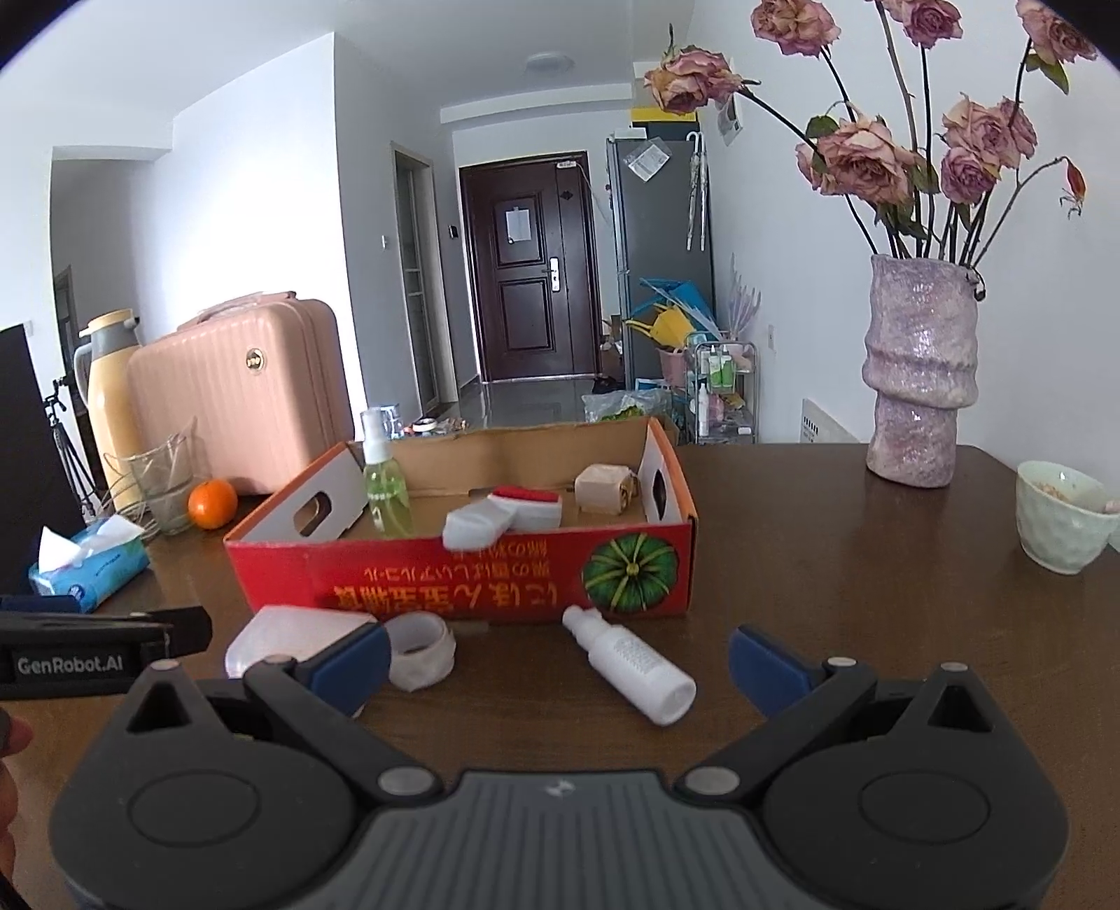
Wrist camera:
need distance the red cardboard box at pixel 456,582 to the small tan block at pixel 606,487
Measure in millimeters. No need to be exact. Digits only. 185
Is the width of the white spray bottle at pixel 631,662 above 16 mm? Write 1 for yes and 0 for no. 1
Give me the direct distance from the tape roll at pixel 421,648 to the green spray bottle at pixel 386,484. Measure in millimeters. No need to be exact. Digits only. 143
